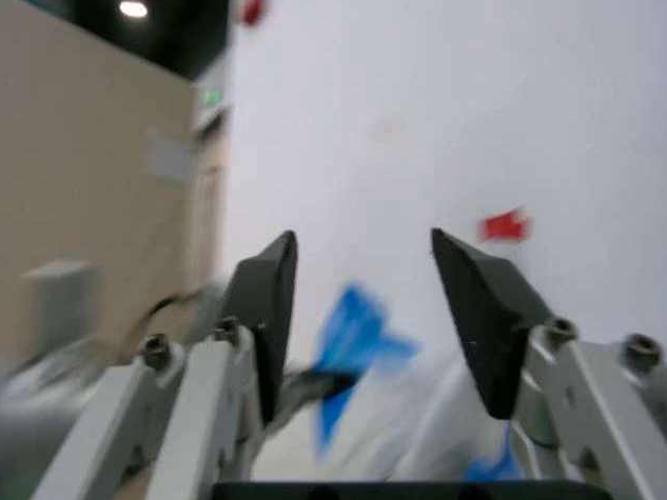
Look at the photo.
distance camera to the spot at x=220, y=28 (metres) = 3.873
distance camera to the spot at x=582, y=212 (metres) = 0.402
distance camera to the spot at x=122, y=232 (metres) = 1.968
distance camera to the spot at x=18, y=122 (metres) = 1.679
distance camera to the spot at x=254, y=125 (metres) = 0.953
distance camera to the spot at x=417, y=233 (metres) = 0.554
